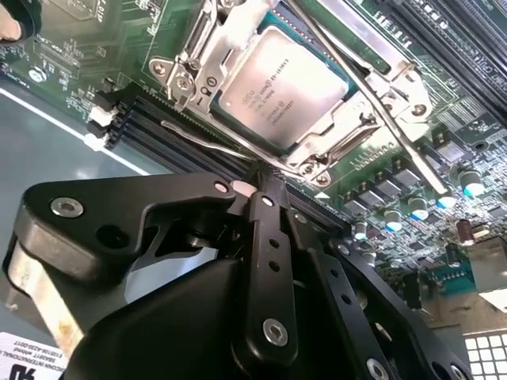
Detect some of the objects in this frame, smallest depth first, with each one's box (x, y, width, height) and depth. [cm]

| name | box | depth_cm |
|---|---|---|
| black RAM slot | [374, 0, 133, 124] | 10.1 |
| silver CPU processor | [150, 0, 283, 187] | 12.0 |
| silver capacitor | [459, 170, 27, 28] | 13.3 |
| green motherboard | [0, 0, 507, 272] | 13.8 |
| silver capacitor | [436, 188, 20, 21] | 14.2 |
| silver capacitor | [408, 197, 21, 24] | 15.2 |
| silver capacitor | [384, 210, 18, 23] | 16.3 |
| silver capacitor | [354, 221, 14, 20] | 17.6 |
| silver capacitor | [361, 252, 15, 16] | 19.7 |

